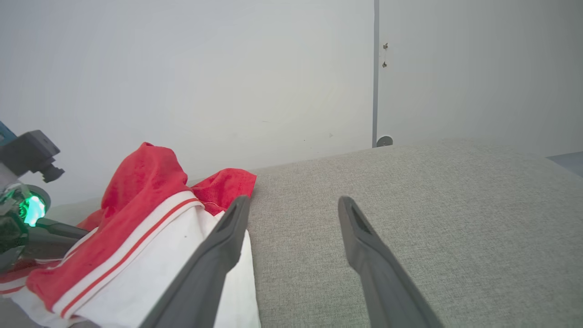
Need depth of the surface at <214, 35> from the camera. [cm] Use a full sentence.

In camera coordinates, the surface at <214, 35> has a depth of 42.6 centimeters.

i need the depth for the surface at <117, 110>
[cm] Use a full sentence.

The estimated depth of the surface at <117, 110> from the camera is 48.7 centimeters.

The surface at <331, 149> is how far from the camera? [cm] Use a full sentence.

The surface at <331, 149> has a depth from the camera of 55.6 centimeters.

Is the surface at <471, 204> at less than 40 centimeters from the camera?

Yes.

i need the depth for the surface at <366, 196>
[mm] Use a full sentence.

The surface at <366, 196> appears at a camera distance of 247 millimeters.

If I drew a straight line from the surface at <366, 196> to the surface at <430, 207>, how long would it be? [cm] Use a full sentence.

The surface at <430, 207> lies at a distance from the surface at <366, 196> of about 6.1 centimeters.

